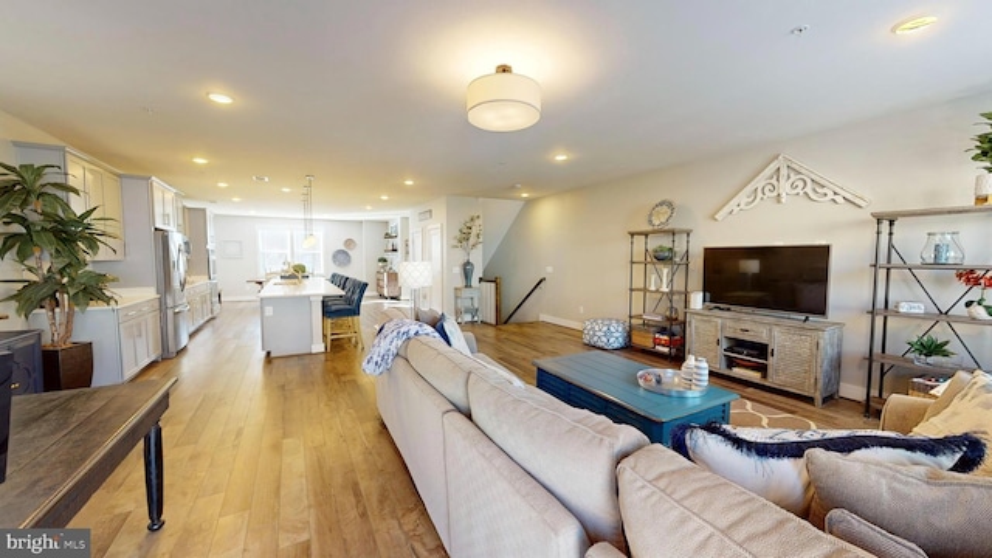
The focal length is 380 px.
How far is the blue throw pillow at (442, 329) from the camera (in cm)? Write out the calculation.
Edge pixels: (443, 313), (450, 346)
True size ≈ 23.7 cm
Size in pixels = √((450 − 443)² + (346 − 313)²) = 34 px
Depth = focal length × true size / size in pixels = 380 × 23.7 / 34 = 264.9 cm
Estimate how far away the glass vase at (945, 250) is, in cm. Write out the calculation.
Edge pixels: (920, 255), (964, 255)
True size ≈ 34.6 cm
Size in pixels = 964 − 920 = 44 px
Depth = focal length × true size / size in pixels = 380 × 34.6 / 44 = 298.8 cm
